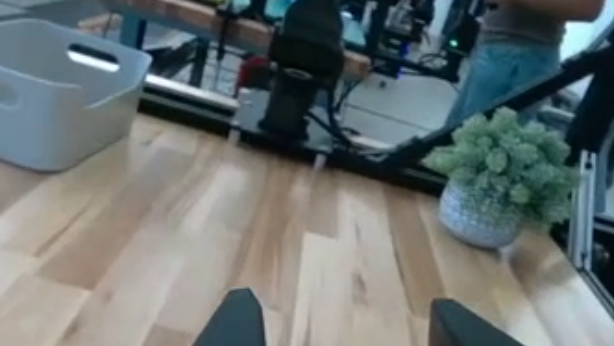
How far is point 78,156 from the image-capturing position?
549 millimetres

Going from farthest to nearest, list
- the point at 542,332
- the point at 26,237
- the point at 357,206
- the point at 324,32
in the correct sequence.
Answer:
the point at 324,32, the point at 357,206, the point at 542,332, the point at 26,237

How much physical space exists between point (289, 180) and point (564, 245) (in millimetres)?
346

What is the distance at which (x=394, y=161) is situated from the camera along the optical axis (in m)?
0.749

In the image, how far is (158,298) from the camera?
1.293 ft

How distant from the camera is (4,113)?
50.1 cm

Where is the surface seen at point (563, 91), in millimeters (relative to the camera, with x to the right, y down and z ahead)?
(318, -101, 731)

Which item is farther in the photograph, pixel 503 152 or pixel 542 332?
pixel 503 152

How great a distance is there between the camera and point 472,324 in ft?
0.288

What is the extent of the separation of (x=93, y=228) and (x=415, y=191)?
1.353 ft

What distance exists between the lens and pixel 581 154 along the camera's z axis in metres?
0.725

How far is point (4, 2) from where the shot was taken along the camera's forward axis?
161.08 inches

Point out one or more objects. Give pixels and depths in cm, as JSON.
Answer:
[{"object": "gray bin", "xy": [30, 110], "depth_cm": 49.7}]

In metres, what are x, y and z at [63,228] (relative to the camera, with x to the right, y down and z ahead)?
(-0.176, 0.041, 0.445)

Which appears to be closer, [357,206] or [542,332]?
[542,332]

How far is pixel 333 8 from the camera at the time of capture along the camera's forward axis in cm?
71.2

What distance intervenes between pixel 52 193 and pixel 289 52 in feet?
1.086

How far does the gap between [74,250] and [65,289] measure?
0.048 meters
